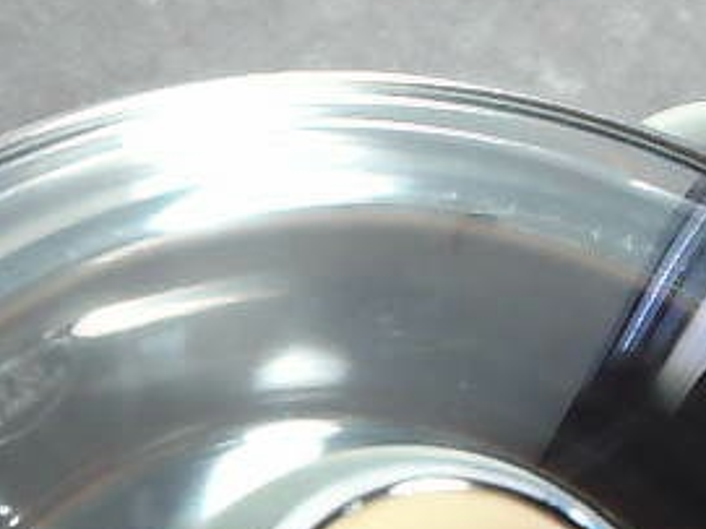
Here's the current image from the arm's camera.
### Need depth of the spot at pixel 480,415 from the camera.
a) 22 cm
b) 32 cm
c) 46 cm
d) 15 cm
a

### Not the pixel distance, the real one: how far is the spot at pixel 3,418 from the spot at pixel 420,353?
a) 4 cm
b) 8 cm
b

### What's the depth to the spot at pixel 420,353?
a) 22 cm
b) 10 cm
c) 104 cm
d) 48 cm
a

